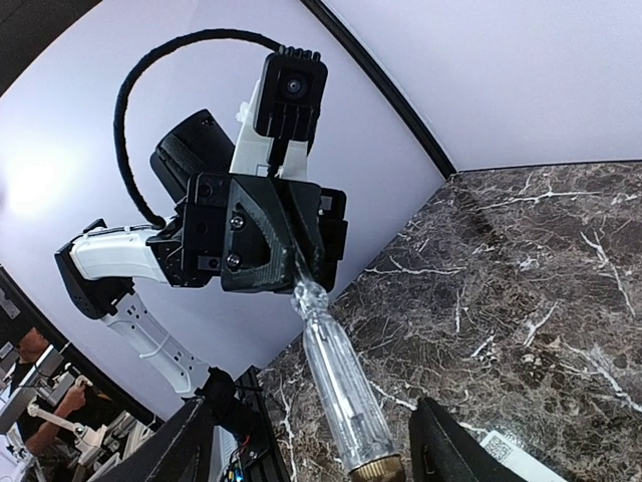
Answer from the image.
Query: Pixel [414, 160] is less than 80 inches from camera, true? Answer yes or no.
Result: Yes.
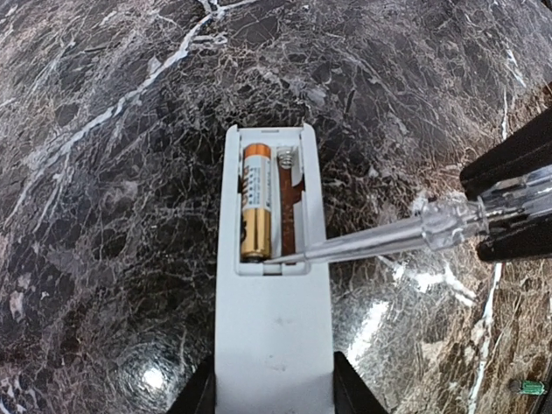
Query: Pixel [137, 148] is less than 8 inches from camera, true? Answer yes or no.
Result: Yes.
